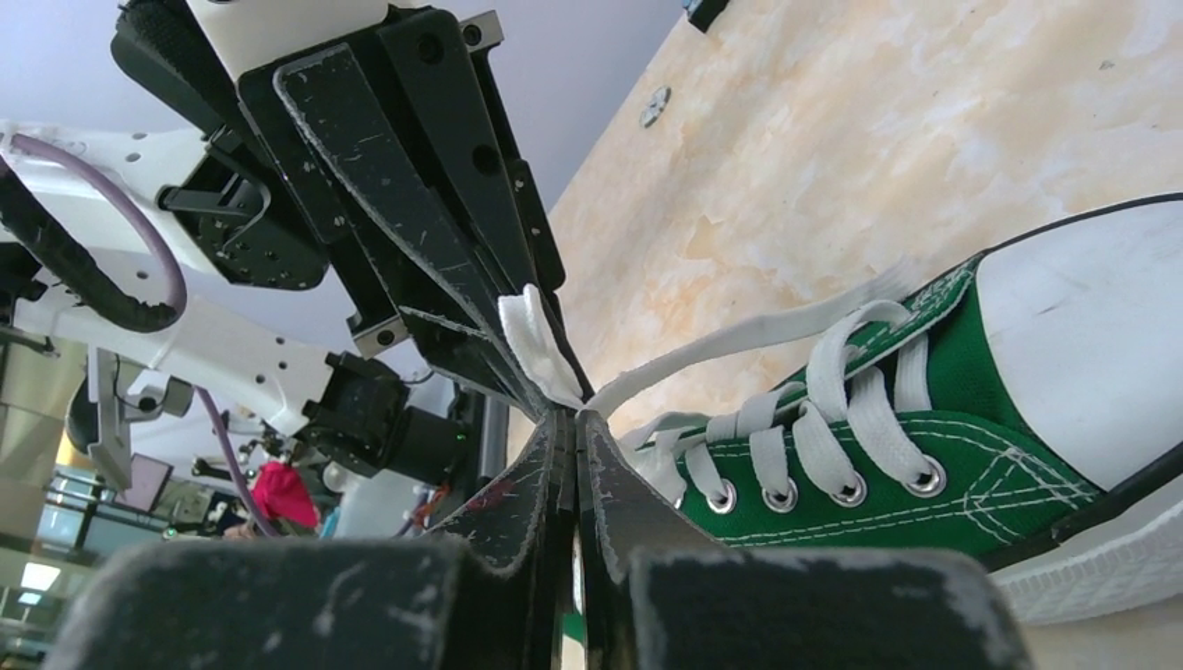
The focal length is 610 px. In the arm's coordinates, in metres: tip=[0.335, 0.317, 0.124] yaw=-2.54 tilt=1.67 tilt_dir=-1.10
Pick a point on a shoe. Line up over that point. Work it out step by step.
Shoe: at (971, 429)
Going straight down, the gripper lands at: (715, 489)
Error right in the picture ≈ 0.062 m
Error up in the picture ≈ -0.016 m, after correcting for the viewing angle (in raw pixels, the point is above the landing spot)
Picture right, in the arm's axes = (cos(yaw), sin(yaw)) = (cos(-2.54), sin(-2.54)) = (-0.824, -0.566)
Picture up, in the arm's axes = (-sin(yaw), cos(yaw)) = (0.566, -0.824)
Move = error right × picture right + error up × picture up = 0.062 × (-0.824, -0.566) + (-0.016) × (0.566, -0.824) = (-0.060, -0.022) m
Target = tip + move = (0.335, 0.317) + (-0.060, -0.022) = (0.275, 0.295) m
Length of the move = √((-0.060)² + (-0.022)²) = 0.064 m
Lined up before the move (within 0.02 m)? 0.064 ≥ 0.02, so no
